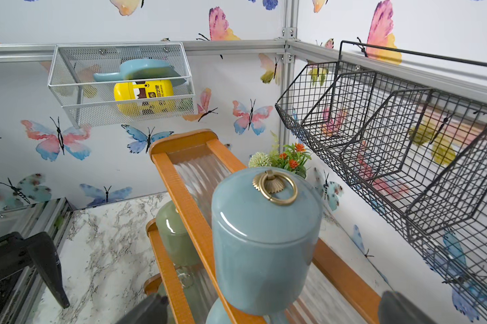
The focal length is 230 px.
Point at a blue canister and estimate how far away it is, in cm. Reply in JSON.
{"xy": [267, 206], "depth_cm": 13.4}
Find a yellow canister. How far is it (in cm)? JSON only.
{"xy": [141, 89], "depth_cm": 49.1}
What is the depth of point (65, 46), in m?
0.479
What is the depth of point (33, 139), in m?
0.592
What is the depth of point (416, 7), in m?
0.351
